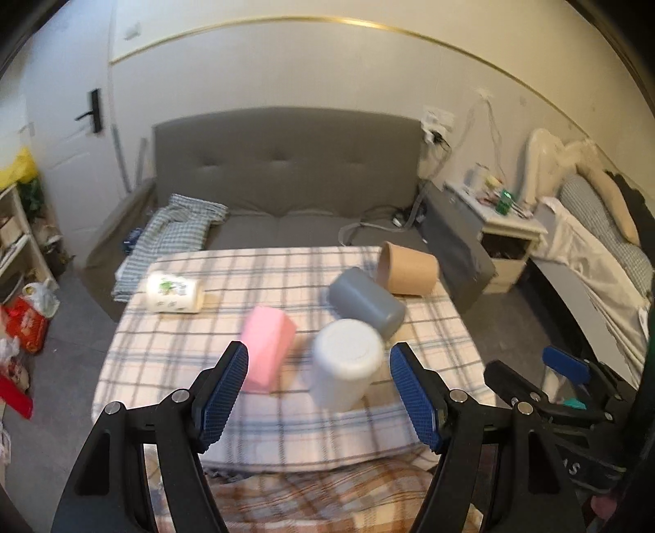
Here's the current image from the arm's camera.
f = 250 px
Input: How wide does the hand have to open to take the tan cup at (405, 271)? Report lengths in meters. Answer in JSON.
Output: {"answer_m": 0.075}
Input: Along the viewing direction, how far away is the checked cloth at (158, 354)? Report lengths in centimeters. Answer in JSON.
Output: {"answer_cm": 30.5}
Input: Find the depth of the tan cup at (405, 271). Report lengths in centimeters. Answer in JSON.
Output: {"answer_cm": 37.4}
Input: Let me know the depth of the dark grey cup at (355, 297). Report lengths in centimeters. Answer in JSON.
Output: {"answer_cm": 33.7}
